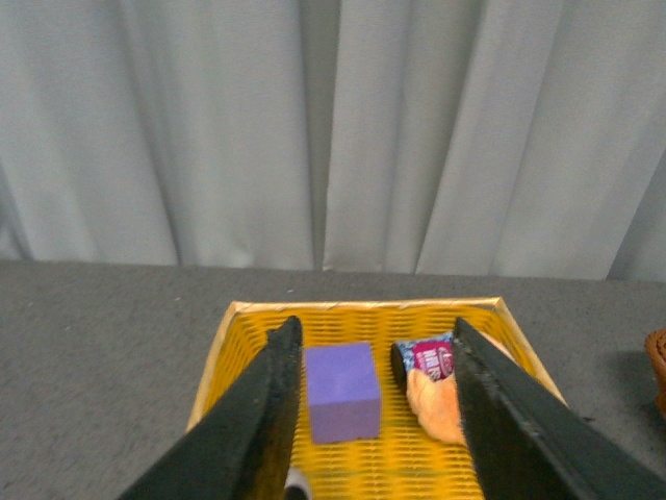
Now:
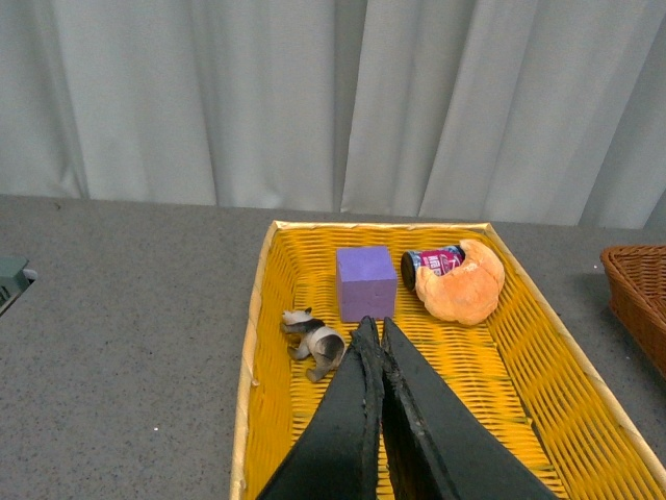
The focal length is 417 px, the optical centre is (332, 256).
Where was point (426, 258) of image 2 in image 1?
[420, 355]
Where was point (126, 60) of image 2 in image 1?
[52, 106]
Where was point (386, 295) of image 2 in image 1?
[367, 415]
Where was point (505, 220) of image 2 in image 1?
[519, 275]
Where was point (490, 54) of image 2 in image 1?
[498, 89]
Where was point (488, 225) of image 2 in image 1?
[499, 300]
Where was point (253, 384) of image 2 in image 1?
out of view
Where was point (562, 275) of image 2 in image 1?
[592, 355]
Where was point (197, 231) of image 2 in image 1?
[149, 303]
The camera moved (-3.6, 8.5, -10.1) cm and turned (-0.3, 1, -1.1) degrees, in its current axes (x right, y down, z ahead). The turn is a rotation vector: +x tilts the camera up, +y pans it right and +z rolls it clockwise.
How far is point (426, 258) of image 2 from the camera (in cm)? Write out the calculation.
In image 1: (420, 355)
Lens distortion: small
Corrected for the turn = (420, 355) rotated by (0.3, -1, 1.1) degrees = (410, 354)
Parallax in y = 354 - 258 = 96 px
Pixels from centre = 354 - 256 = 98 px
Depth = (focal length * move down - pixels from centre * move ahead) / parallax = (417 * 8.5 - 98 * (-10.1)) / 96 = (3544.5 - (-989.8)) / 96 = 4534.3 / 96 = 47.2 cm
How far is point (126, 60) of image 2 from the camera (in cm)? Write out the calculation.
In image 1: (52, 106)
Lens distortion: small
Corrected for the turn = (52, 106) rotated by (0.3, -1, 1.1) degrees = (44, 96)
Parallax in x = 44 - 126 = -82 px
Pixels from centre = 44 - 332 = -288 px
Depth = (focal length * move right - pixels from centre * move ahead) / parallax = (417 * (-3.6) - (-288) * (-10.1)) / (-82) = (-1501.2 - 2908.8) / (-82) = -4410 / (-82) = 53.8 cm
